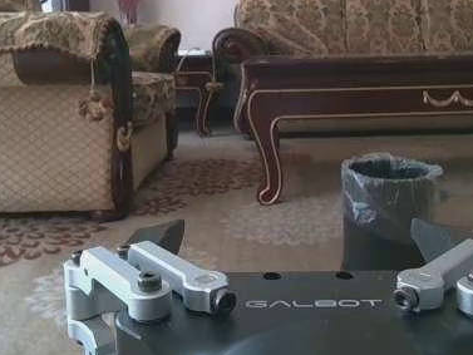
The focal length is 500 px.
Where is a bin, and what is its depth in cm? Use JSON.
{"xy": [387, 203], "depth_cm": 108.7}
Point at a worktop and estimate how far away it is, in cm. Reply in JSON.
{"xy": [459, 89], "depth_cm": 169.2}
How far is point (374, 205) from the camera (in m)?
1.092
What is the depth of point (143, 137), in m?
1.905
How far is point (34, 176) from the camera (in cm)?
153.6
